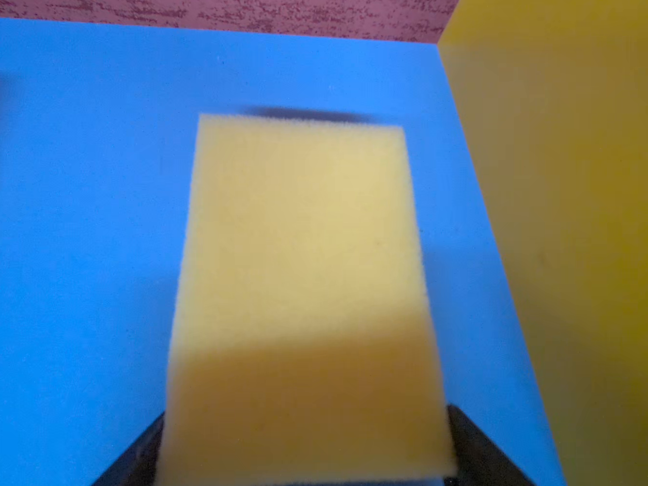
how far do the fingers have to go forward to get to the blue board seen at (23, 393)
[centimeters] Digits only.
0.6

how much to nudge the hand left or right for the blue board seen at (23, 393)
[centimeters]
left by 8.6

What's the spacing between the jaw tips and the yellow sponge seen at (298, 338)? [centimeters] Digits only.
3.6

